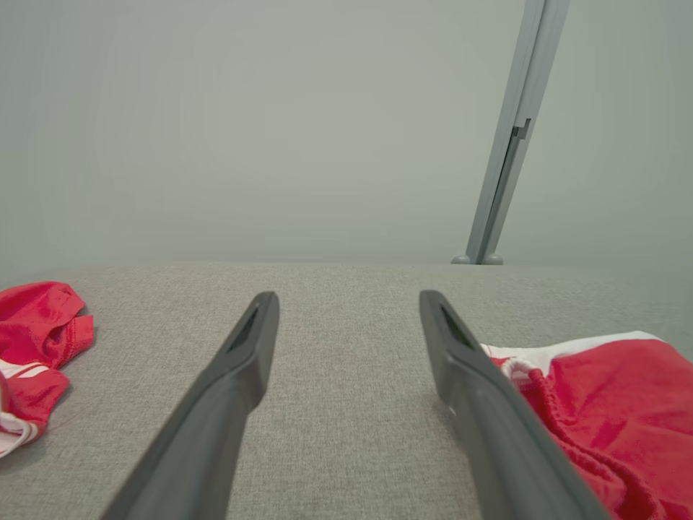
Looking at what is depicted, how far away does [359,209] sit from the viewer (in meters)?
0.659

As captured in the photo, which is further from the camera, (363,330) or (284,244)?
(284,244)

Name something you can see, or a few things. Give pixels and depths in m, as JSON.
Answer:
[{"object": "metal post", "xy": [509, 136], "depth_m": 0.616}]

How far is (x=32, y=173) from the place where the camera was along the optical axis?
601 mm

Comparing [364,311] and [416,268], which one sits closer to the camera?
[364,311]

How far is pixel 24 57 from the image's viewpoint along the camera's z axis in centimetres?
52.1

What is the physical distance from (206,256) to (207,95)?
0.285m

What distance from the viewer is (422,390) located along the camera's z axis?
0.738ft

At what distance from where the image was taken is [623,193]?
670 millimetres

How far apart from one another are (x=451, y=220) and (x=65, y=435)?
630 millimetres

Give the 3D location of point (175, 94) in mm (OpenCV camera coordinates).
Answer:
(-264, -255, 559)

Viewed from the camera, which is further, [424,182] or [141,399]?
[424,182]

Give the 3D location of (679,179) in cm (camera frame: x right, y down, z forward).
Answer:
(65.2, -15.9, 65.9)

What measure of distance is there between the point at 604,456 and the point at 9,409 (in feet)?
0.958

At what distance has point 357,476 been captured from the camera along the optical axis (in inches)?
6.86

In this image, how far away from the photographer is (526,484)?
0.168 feet

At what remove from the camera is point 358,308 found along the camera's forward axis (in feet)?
1.018

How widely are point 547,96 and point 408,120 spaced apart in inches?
9.34
